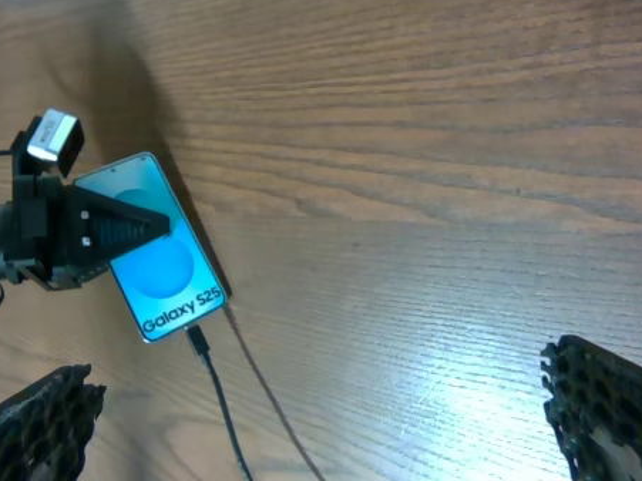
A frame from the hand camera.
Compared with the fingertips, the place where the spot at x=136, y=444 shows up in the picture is lower.
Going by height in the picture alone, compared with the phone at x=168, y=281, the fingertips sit lower.
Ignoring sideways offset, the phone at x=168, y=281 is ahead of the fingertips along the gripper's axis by 0.238 m.
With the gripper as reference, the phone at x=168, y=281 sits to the left.
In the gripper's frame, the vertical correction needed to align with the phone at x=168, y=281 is 0.121 m down.
